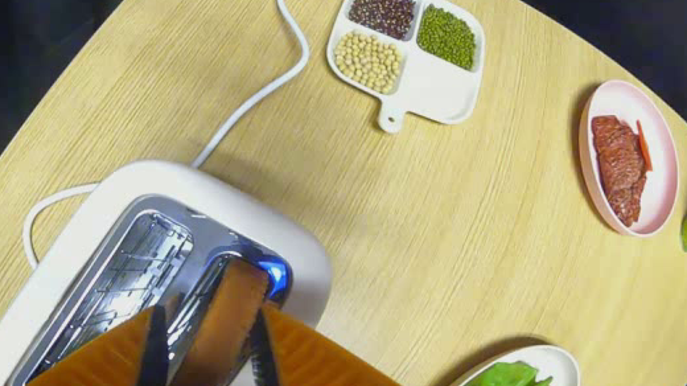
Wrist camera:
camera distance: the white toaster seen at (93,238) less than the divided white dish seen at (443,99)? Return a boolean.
True
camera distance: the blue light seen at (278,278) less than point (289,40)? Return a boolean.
True
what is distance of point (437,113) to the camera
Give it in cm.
About 39.9 cm.
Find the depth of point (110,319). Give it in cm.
Point (110,319) sits about 16.7 cm away.
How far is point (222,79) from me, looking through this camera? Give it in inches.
It's roughly 14.6 in from the lens.
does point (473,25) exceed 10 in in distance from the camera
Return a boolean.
True
